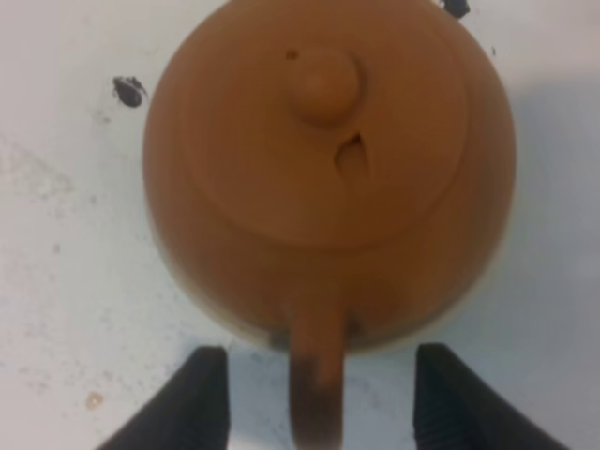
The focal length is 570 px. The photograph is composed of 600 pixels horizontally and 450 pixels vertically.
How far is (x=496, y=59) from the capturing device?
0.184 meters

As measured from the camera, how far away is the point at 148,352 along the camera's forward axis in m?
0.175

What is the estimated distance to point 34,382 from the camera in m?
0.175

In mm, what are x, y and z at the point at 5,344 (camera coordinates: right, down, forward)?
(-91, 37, 177)

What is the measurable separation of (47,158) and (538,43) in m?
0.161

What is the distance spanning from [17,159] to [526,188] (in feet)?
0.530

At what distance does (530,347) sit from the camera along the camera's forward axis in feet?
0.557

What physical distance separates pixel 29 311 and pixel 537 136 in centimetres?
16.7

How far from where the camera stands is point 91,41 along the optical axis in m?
0.192

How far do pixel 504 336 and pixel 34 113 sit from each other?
0.538ft

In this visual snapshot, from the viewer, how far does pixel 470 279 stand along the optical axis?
0.158 metres

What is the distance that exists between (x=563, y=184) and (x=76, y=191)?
15.2cm

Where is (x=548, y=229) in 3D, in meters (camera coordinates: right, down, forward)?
(0.075, 0.001, 0.175)

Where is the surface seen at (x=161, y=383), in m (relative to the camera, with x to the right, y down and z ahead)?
(-0.042, 0.048, 0.173)

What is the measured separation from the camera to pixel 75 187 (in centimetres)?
18.4

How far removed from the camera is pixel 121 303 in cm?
17.8

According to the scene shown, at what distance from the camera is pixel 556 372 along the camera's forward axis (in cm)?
16.8

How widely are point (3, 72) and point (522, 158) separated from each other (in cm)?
17.1
